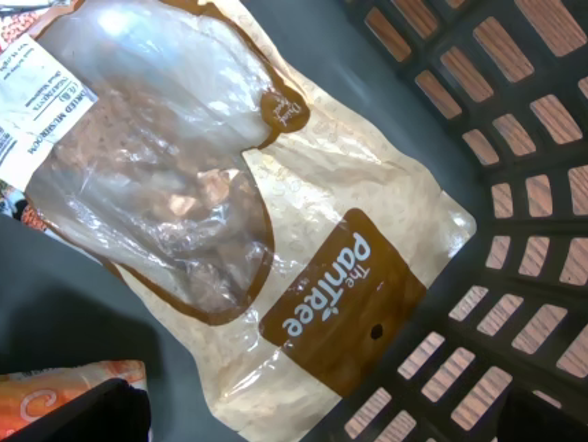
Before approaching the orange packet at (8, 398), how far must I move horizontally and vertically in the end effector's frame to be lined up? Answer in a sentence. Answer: The gripper should go 11.0 centimeters to the left and 4.6 centimeters down.
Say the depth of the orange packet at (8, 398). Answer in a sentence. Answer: It's roughly 15.8 centimeters from the lens.
